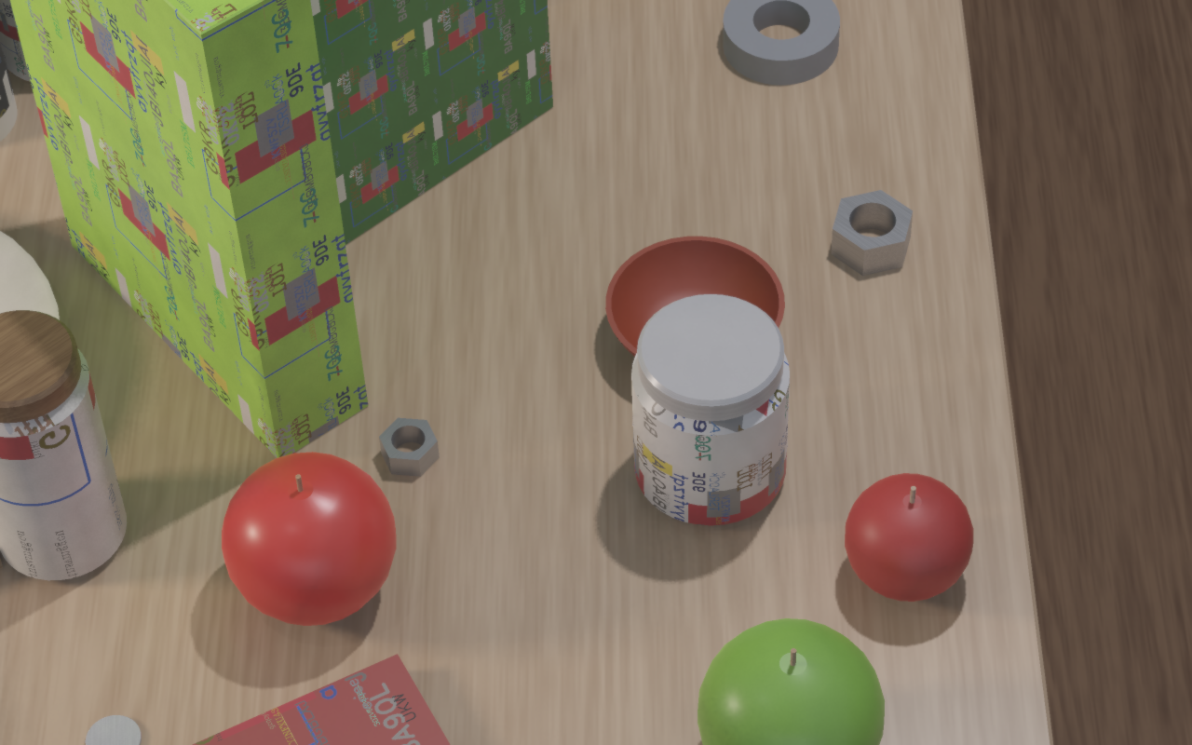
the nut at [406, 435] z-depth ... 1.43 m
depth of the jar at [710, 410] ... 1.33 m
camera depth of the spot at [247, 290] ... 1.33 m
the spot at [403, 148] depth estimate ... 1.51 m
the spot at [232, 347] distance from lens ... 1.39 m
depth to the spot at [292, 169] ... 1.30 m
